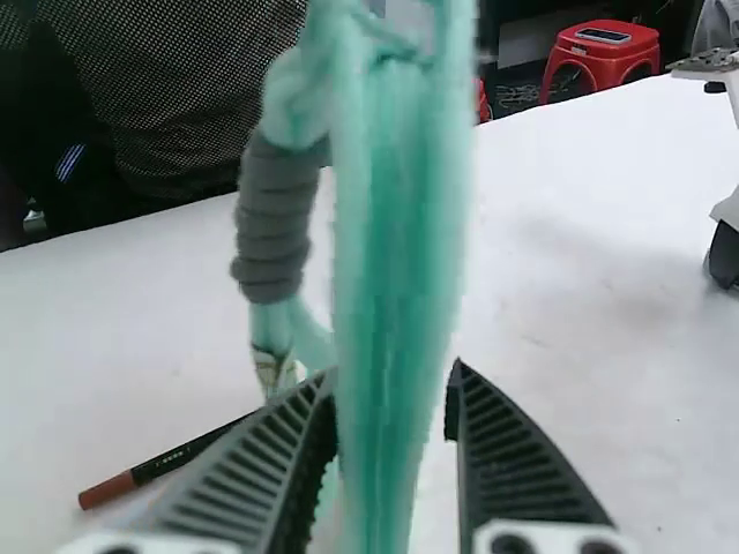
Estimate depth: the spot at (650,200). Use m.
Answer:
Approximately 0.409 m.
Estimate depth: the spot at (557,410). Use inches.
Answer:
Approximately 10.7 in.
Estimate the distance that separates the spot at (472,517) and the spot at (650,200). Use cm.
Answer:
Approximately 39.6 cm.
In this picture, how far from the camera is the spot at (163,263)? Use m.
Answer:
Approximately 0.403 m.
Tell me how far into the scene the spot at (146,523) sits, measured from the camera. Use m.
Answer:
Approximately 0.081 m.
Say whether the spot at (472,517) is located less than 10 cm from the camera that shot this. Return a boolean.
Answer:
True
